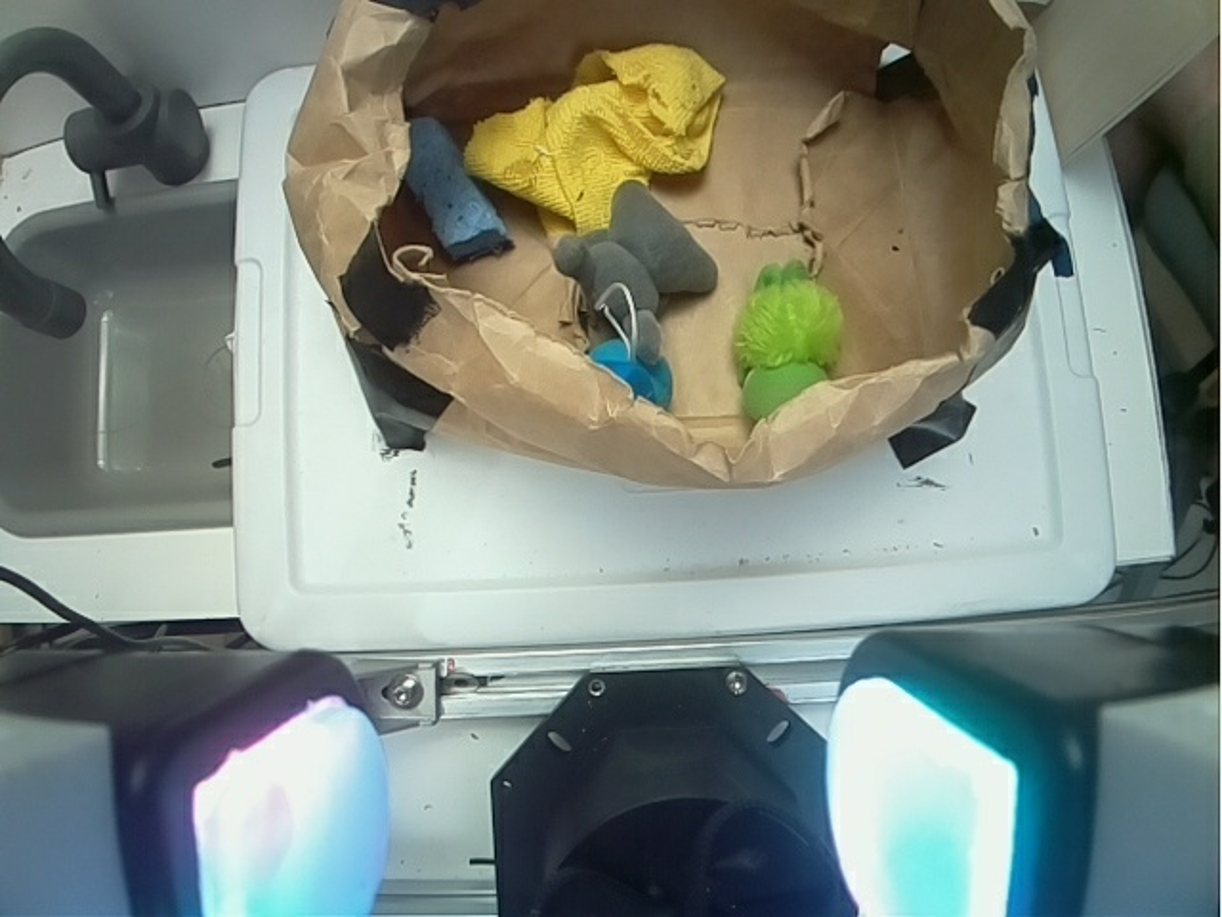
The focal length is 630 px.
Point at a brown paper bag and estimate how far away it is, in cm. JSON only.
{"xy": [898, 195], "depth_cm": 28.5}
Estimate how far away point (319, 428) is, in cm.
29.1
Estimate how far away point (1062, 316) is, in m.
0.28
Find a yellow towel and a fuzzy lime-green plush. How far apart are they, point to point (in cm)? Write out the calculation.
Yellow towel: at (634, 119), depth ≈ 26.5 cm
Fuzzy lime-green plush: at (791, 323), depth ≈ 24.7 cm
Gap in the image plane ≈ 11.0 cm
Depth gap = 26.5 − 24.7 = 1.8 cm
Distance = √(gap in the image plane² + depth gap²) = √(11.0² + 1.8²) = 11.1 cm
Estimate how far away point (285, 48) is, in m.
0.30
